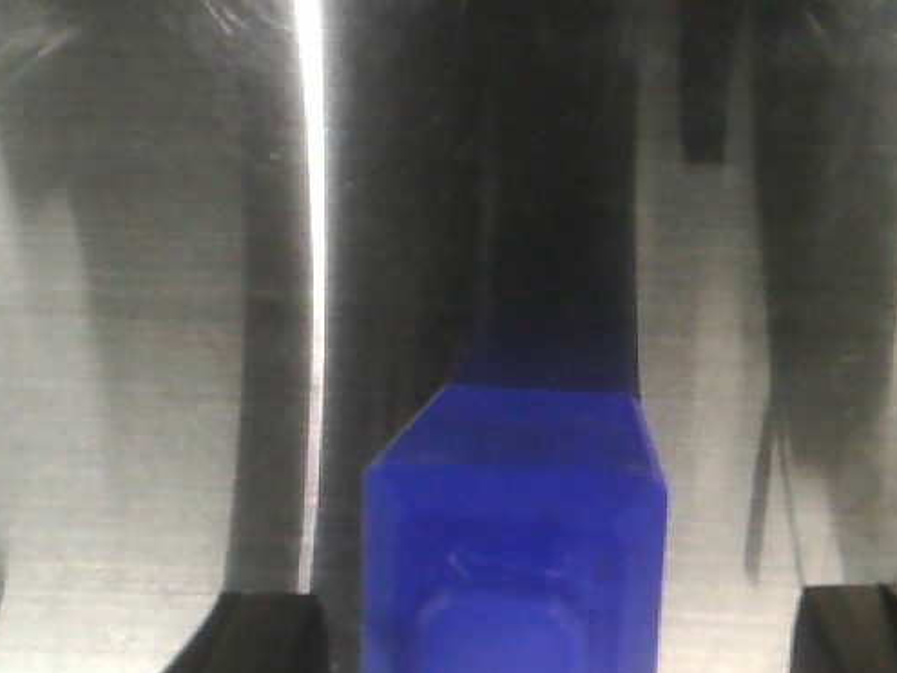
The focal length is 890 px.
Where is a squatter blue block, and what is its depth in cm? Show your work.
Position in the image: (513, 517)
Opposite edges: (365, 564), (660, 577)
Apparent size = √((660 − 365)² + (577 − 564)²) = 295 px
Real size ≈ 4.3 cm
Depth = focal length × real size ÷ apparent size = 890 × 4.3 ÷ 295 = 13.0 cm
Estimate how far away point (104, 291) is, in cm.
20.1
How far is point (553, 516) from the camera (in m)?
0.13
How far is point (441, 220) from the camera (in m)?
0.20
